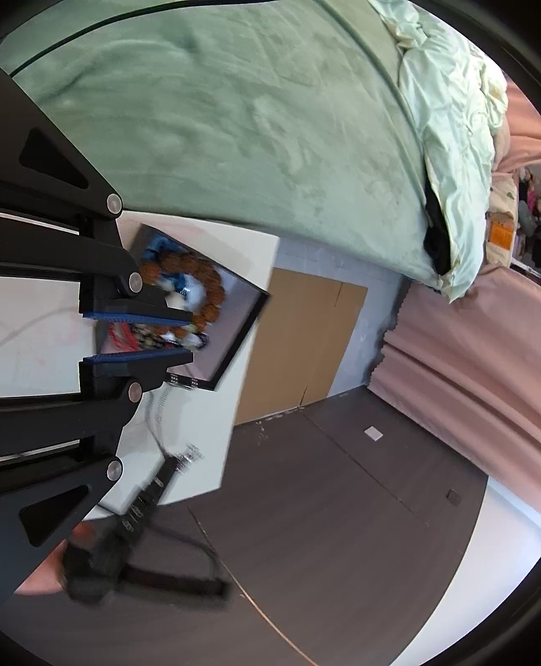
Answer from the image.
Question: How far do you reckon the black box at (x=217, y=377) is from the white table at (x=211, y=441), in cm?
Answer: 17.0

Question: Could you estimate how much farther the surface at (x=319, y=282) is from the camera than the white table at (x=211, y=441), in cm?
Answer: 61.9

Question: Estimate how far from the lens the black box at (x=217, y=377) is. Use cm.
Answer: 22.9

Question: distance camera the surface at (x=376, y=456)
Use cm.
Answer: 101.3

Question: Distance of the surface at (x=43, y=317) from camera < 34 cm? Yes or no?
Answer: yes

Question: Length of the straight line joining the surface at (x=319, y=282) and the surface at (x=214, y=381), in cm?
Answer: 83.3

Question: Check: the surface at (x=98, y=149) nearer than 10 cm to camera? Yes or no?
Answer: no

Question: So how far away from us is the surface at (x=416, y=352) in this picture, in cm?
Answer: 123.9

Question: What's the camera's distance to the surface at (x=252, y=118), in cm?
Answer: 17.9

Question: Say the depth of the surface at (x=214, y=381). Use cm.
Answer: 22.9

